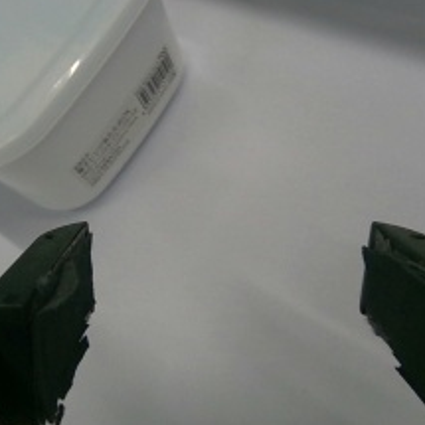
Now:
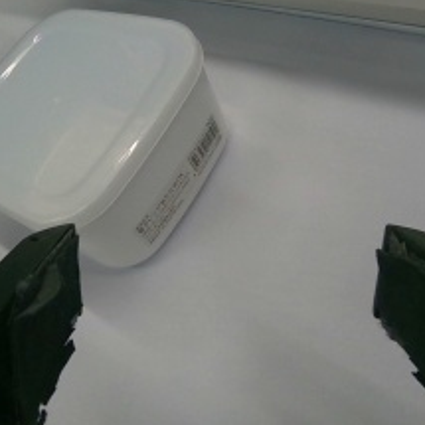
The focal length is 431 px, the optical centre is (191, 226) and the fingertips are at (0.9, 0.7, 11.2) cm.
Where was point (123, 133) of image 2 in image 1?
[59, 58]
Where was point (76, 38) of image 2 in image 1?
out of view
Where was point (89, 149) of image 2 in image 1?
[21, 73]
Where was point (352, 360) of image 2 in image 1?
[319, 317]
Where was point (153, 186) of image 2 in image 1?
[94, 122]
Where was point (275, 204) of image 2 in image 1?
[233, 150]
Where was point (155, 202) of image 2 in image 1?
[96, 140]
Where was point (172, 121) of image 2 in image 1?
[118, 48]
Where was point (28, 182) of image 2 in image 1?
out of view
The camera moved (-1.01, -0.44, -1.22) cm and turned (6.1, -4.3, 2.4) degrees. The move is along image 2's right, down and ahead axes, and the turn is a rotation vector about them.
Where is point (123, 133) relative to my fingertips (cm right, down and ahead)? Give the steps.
Same point in image 1: (59, 58)
Lens distortion: small
With the camera's turn undone = (59, 58) rotated by (-6.1, 4.3, -2.4) degrees = (92, 116)
Shift in x = 92 - 123 = -31 px
Pixels from centre = 92 - 191 = -99 px
Depth = (focal length * move right - pixels from centre * move ahead) / shift = (431 * (-1.01) - (-99) * (-1.22)) / (-31) = (-435.31 - 120.78) / (-31) = -556.09 / (-31) = 17.9 cm
Right of the camera = (x - centre x) * depth / focal length = (123 - 191) * 17.9 / 431 = -2.8 cm
Down from the camera = (y - centre y) * depth / focal length = (133 - 226) * 17.9 / 431 = -3.9 cm
From the fingertips = (right, down, depth) - fingertips = (-2.8, -3.9, 17.9) - (0.9, 0.7, 11.2) = (-3.7, -4.6, 6.7) cm
Between the fingers? no
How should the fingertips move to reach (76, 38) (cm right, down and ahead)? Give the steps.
Same point in image 1: out of view, so can't triangulate
Estimated depth ~ 22.1 cm
Right of the camera = (x - centre x) * depth / focal length = (76 - 191) * 22.1 / 431 = -5.9 cm
Down from the camera = (y - centre y) * depth / focal length = (38 - 226) * 22.1 / 431 = -9.6 cm
From the fingertips = (right, down, depth) - fingertips = (-5.9, -9.6, 22.1) - (0.9, 0.7, 11.2) = (-6.8, -10.3, 10.9) cm
Between the fingers? no
